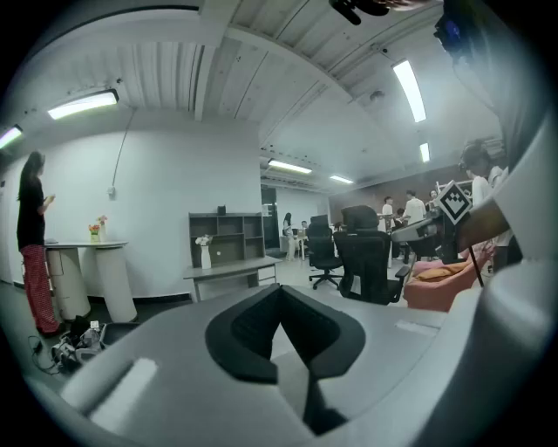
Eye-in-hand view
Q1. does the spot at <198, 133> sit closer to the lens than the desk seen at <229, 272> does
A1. No

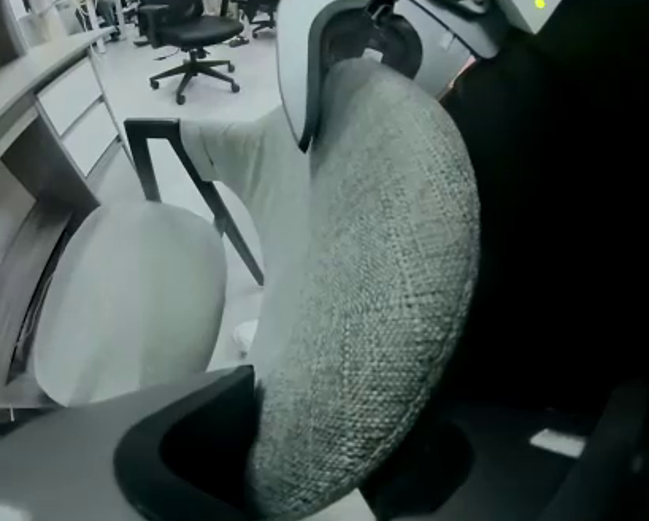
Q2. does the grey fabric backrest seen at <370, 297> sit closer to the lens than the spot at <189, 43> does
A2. Yes

